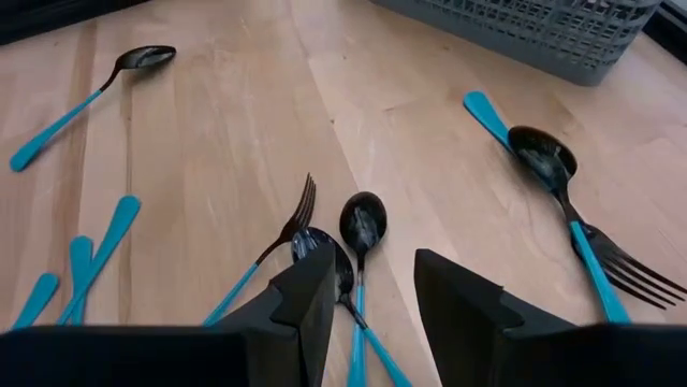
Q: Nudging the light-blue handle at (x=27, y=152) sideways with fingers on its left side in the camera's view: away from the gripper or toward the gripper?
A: Toward the gripper.
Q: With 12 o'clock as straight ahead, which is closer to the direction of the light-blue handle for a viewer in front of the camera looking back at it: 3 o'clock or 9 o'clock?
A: 3 o'clock.
